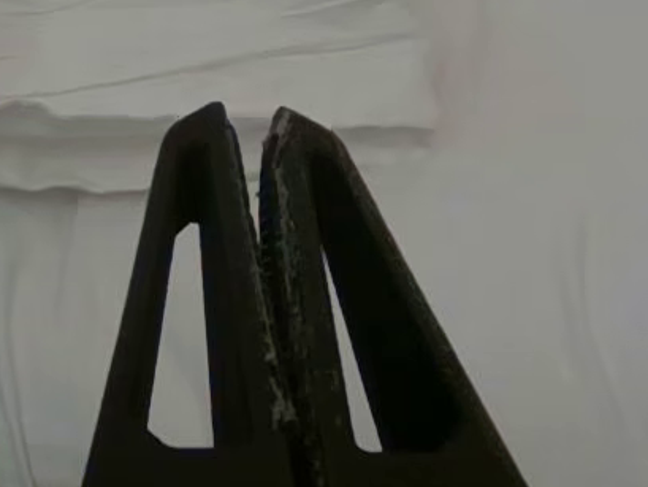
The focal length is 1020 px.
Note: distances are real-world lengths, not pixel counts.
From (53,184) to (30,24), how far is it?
0.055 meters

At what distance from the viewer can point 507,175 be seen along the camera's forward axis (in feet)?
1.243

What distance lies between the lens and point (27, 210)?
1.151 ft

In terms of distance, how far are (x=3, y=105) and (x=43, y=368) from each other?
3.36 inches

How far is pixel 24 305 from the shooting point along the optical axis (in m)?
0.332

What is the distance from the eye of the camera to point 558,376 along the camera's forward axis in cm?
33.5

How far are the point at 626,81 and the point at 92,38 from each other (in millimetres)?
212

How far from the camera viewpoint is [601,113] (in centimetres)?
40.4

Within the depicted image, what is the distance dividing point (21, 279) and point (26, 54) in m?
0.075

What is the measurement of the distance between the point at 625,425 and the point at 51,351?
180 millimetres

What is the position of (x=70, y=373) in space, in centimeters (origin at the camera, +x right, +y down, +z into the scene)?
(-8.2, 4.2, 32.3)

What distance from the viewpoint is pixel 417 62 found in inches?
14.41

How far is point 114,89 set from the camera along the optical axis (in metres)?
0.324

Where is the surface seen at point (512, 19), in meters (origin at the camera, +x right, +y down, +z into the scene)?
(0.077, -0.094, 0.437)

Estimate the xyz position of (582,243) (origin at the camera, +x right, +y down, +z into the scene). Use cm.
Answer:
(8.6, -0.1, 36.4)

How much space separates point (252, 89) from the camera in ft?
1.115

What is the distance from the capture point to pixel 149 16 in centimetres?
34.1
